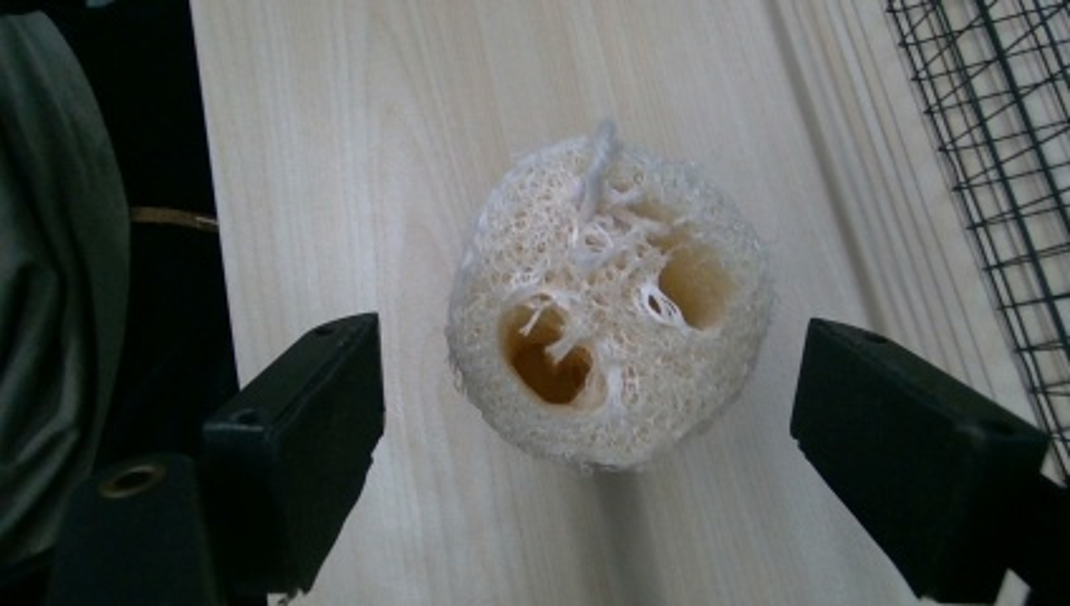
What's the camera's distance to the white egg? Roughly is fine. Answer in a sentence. I can't find the white egg in this picture.
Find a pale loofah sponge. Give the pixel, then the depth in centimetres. (606, 304), 10 cm
